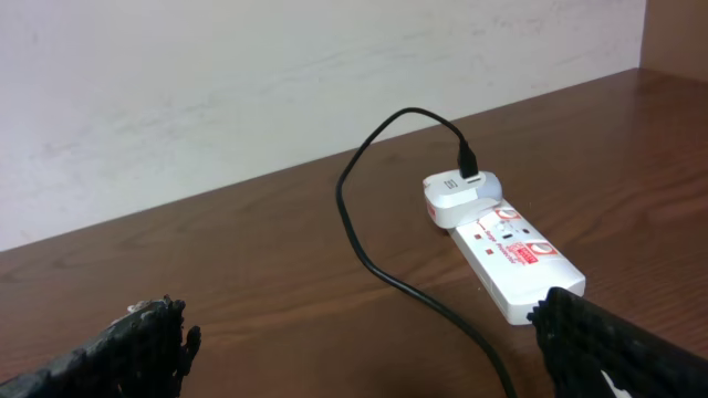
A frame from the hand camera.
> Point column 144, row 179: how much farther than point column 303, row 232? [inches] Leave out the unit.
6.2
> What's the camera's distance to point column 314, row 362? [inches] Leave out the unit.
11.1
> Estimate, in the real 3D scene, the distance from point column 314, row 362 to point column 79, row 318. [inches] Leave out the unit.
12.2
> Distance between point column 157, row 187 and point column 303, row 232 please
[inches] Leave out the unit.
12.8
